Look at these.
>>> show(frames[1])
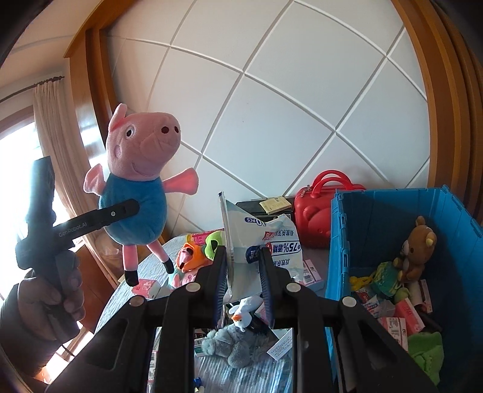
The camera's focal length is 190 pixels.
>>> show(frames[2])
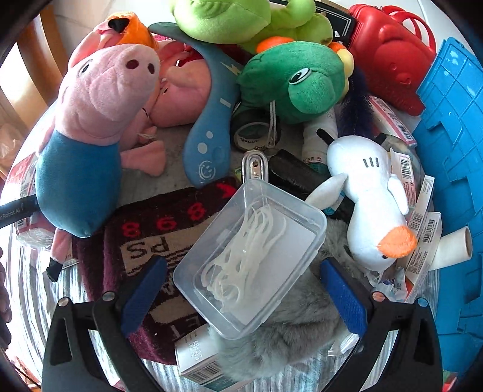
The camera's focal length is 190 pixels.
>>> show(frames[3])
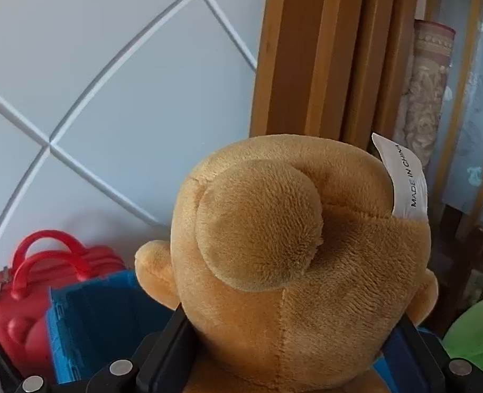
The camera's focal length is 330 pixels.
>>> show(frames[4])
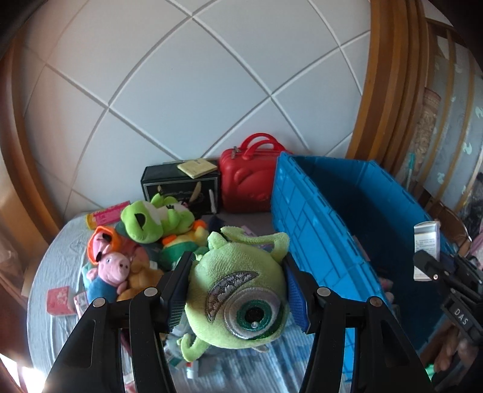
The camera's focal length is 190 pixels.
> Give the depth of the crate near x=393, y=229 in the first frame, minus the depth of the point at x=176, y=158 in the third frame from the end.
24.1 centimetres.
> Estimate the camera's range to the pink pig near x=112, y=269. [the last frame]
34.6 centimetres.
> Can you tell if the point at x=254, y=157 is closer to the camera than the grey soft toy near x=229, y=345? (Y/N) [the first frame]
N.
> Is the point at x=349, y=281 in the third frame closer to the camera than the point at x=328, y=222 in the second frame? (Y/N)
Y.
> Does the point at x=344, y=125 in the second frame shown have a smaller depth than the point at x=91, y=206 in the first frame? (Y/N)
Y.
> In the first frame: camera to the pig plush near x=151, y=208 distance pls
21.1 centimetres.
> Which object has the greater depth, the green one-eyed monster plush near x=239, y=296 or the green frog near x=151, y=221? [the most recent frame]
The green frog.
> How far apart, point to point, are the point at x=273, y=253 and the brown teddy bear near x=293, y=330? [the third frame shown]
2.6 centimetres.
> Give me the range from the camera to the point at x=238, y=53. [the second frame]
19.3 centimetres.
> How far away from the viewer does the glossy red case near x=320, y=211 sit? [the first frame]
61.9 centimetres.
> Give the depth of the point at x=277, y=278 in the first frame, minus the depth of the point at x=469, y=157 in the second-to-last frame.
-106.8 centimetres.
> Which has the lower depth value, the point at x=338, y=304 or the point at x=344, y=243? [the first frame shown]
The point at x=338, y=304.
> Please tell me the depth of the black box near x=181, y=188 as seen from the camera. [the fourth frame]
62.7 centimetres.
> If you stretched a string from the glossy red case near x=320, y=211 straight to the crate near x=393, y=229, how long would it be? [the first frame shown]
27.5 centimetres.
